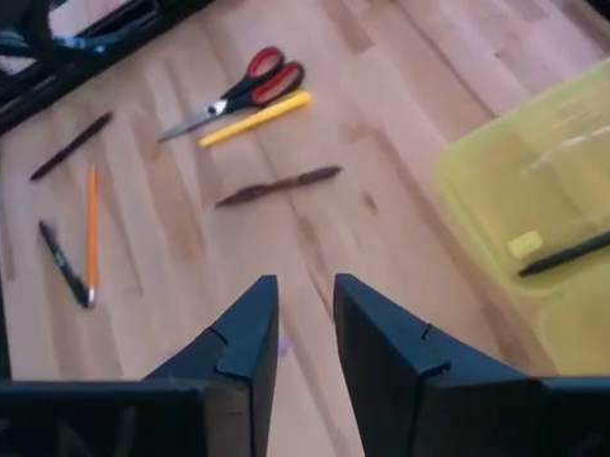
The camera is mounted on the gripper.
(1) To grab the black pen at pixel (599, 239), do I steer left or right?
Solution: Right.
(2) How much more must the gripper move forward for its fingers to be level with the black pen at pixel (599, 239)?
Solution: 0.209 m.
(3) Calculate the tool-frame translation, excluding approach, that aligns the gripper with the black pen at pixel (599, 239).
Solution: 0.250 m to the right, 0.070 m down.
